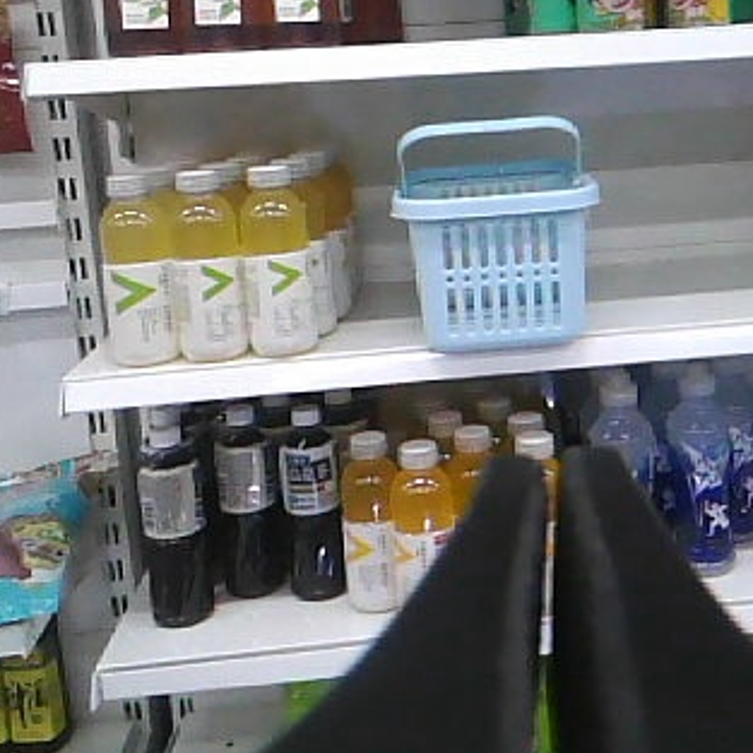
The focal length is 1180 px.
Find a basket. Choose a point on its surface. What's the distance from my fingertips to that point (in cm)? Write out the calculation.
Where the fingertips would meet: at (553, 537), depth: about 12.0 cm
Basket: at (496, 236), depth: about 109.9 cm
Forward = object depth - fingertip depth = 109.9 - 12.0 = 97.9 cm
Right of the fingertips: about -5.1 cm
Down from the fingertips: about -3.4 cm
Total distance = sqrt(forward^2 + right^2 + down^2) = sqrt(97.9^2 + (-5.1)^2 + (-3.4)^2) = 98.1 cm
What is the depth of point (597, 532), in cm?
9.7
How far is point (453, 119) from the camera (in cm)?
146.9
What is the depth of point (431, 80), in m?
1.459
